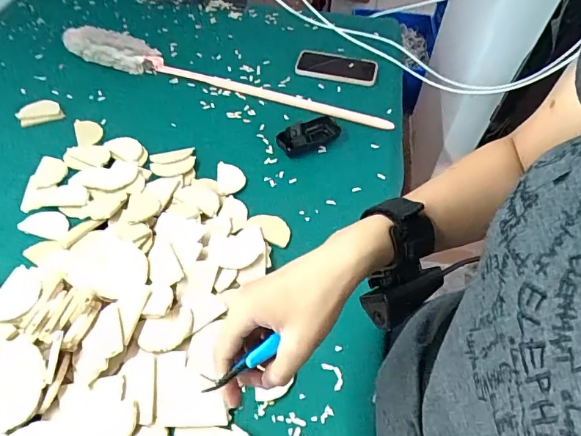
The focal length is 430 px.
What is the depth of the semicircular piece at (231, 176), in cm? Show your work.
Endpoints: (223, 162), (223, 195)
Real size ≈ 5.3 cm
Apparent size = 195 - 162 = 33 px
Distance from the camera = focal length × real size / apparent size = 430 × 5.3 / 33 = 69.1 cm
